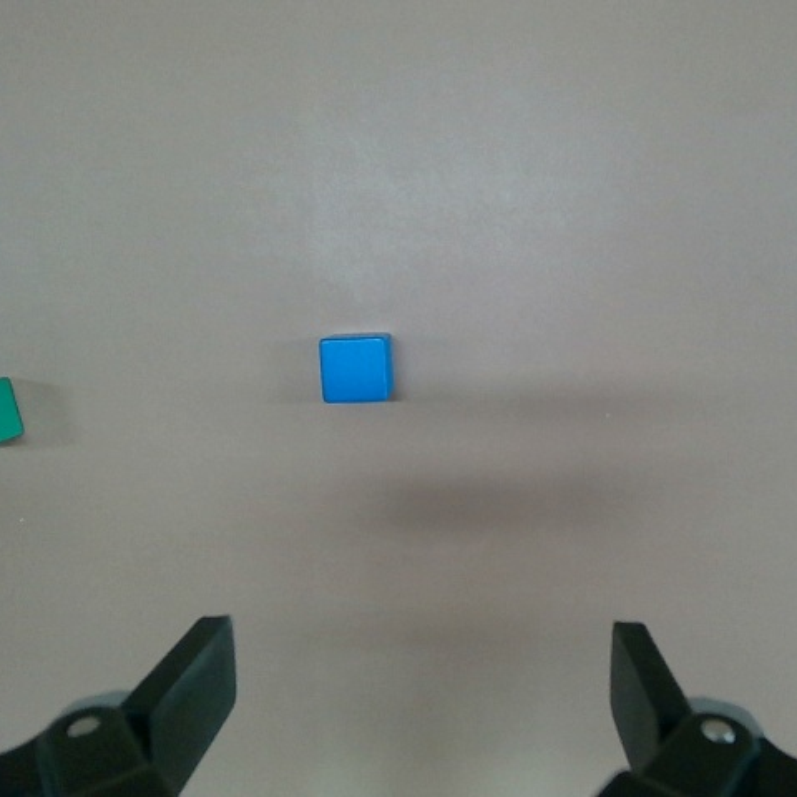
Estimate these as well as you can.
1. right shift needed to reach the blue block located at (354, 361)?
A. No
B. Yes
A. No
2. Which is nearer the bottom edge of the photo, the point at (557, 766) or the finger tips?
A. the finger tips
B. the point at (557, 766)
B. the point at (557, 766)
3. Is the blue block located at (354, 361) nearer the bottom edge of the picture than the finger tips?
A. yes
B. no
B. no
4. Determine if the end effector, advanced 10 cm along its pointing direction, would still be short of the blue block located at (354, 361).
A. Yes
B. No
A. Yes
